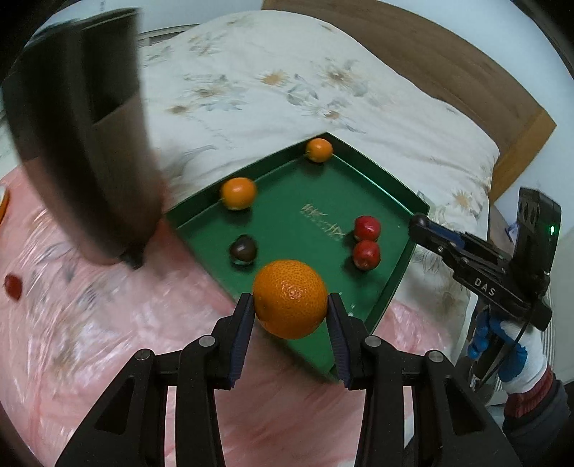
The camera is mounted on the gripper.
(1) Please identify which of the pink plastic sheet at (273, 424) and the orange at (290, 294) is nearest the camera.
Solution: The orange.
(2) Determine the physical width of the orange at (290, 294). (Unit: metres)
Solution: About 0.038 m.
